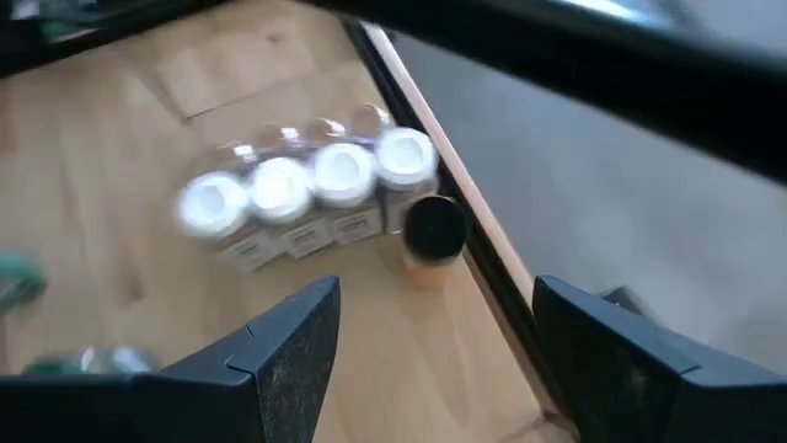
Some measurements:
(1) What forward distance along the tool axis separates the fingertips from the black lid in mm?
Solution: around 151 millimeters
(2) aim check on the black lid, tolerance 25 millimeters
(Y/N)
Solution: N
